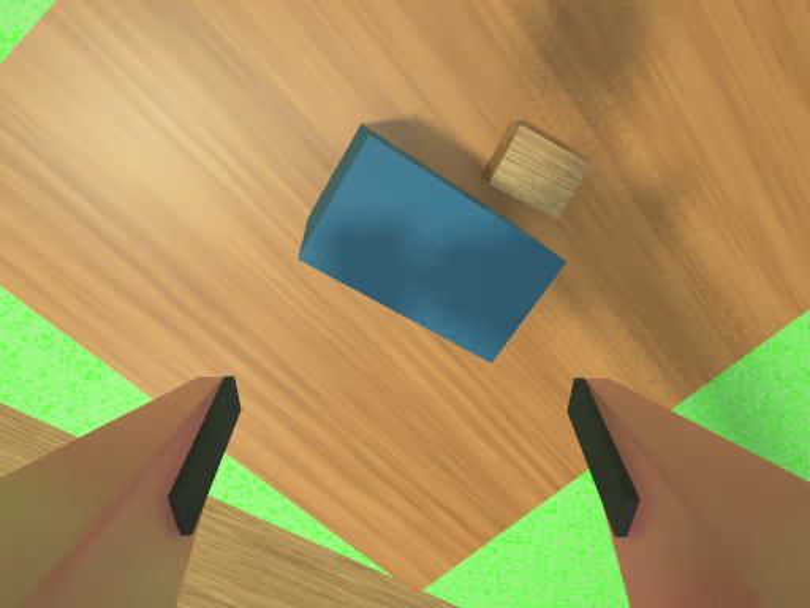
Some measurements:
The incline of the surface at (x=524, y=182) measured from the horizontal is 0 deg.
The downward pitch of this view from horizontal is 67 deg.
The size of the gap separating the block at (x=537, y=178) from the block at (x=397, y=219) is 8 mm.
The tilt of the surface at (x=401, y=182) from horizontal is 0 deg.
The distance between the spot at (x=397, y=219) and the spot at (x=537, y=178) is 81 mm.
